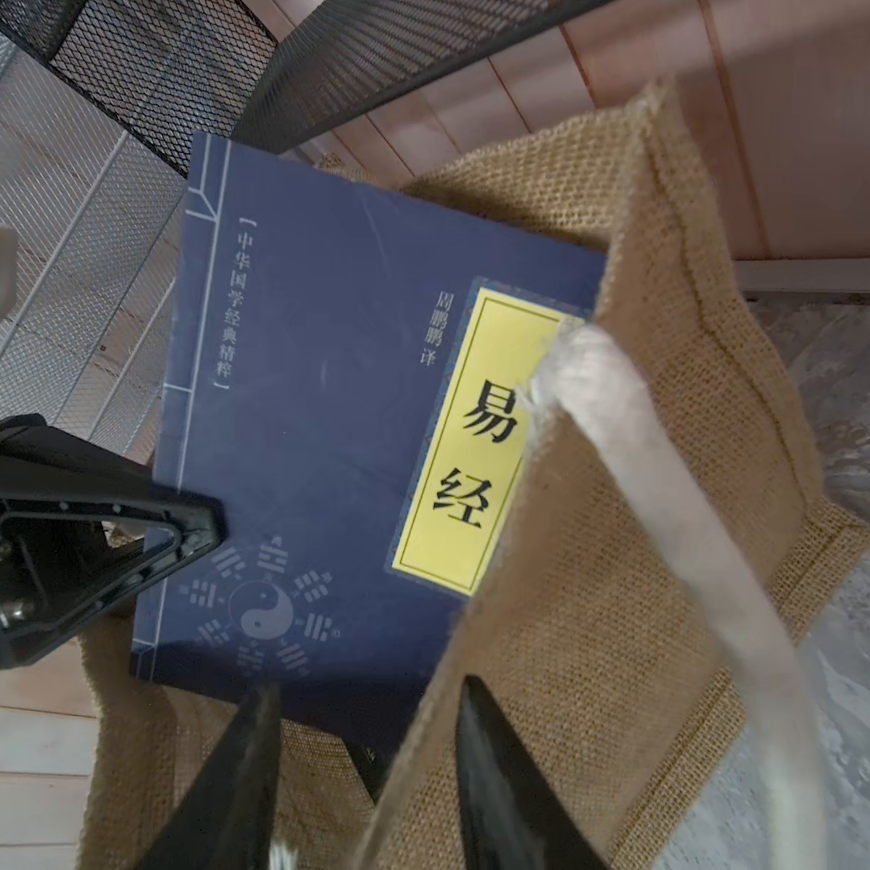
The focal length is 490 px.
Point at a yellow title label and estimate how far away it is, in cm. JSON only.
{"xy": [459, 499], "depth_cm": 14.5}
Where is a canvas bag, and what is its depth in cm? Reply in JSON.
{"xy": [584, 639], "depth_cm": 15.5}
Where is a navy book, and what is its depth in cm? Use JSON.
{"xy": [367, 312], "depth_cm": 12.9}
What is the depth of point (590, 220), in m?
0.120
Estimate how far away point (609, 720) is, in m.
0.170
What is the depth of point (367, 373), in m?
0.134
